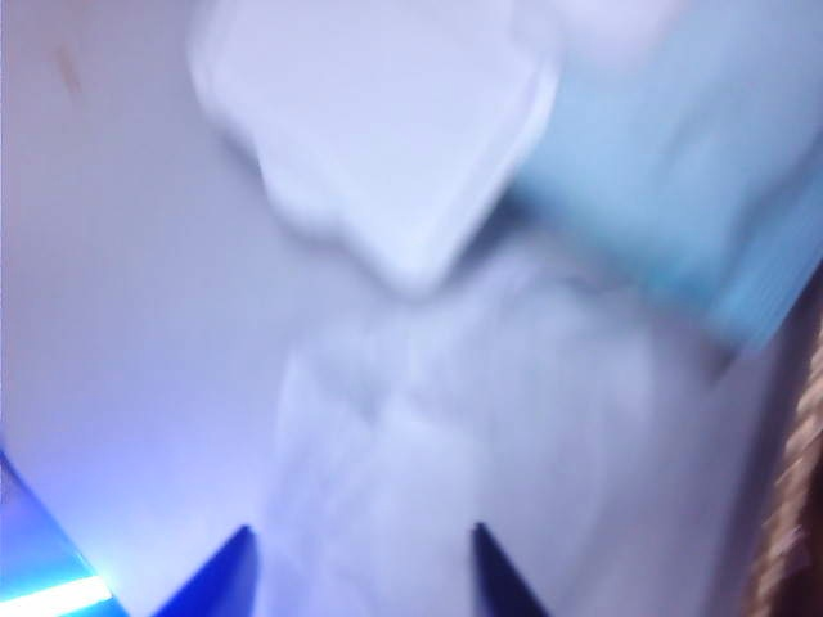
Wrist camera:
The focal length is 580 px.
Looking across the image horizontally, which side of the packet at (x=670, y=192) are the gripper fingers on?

Left.

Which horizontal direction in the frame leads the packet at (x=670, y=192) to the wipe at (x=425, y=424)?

Left.

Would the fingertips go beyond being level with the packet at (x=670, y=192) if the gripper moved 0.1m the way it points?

Yes.

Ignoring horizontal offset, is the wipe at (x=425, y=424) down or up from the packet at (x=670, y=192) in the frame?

Down.

